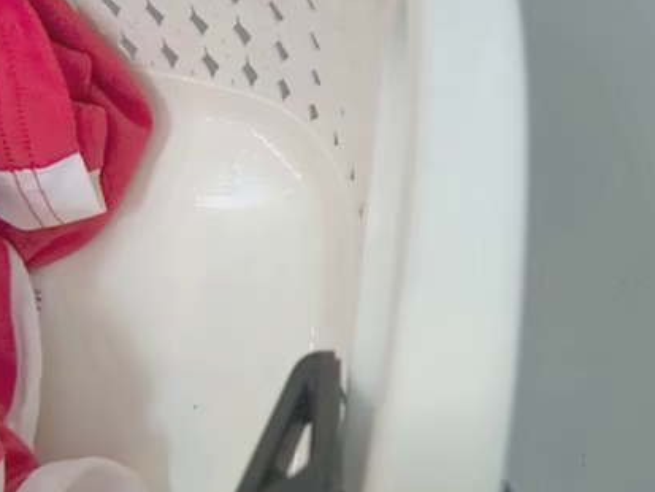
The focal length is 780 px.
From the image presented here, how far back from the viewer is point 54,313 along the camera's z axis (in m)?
0.213

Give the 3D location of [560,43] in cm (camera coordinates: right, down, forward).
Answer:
(6.6, -5.7, 21.4)

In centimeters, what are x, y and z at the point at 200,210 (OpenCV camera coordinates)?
(-3.4, -1.0, 21.2)

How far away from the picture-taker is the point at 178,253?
0.212 m

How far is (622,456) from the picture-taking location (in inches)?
7.87

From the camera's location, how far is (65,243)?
0.687ft

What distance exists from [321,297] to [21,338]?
0.076 m

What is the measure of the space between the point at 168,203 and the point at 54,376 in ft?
0.182

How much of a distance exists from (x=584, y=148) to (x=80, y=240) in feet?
0.460

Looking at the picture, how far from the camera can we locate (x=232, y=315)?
20.8cm

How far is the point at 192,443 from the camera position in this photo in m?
0.204

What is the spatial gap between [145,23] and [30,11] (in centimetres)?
2.6

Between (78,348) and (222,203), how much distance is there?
0.055m

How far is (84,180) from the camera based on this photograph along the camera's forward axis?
19.4cm

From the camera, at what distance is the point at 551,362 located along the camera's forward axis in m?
0.205

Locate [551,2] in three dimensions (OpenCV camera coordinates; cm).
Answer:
(6.4, -6.9, 21.6)

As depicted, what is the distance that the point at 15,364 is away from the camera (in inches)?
7.56
